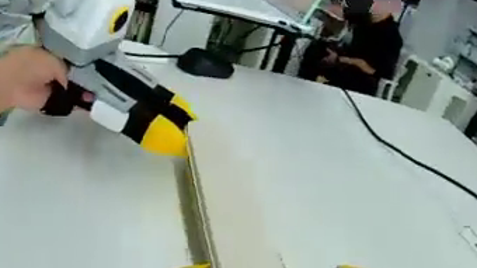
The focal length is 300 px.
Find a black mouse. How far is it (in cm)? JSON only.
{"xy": [198, 62], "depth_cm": 47.0}
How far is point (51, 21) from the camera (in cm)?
18.3
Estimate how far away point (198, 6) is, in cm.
45.7
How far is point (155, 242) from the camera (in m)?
0.202
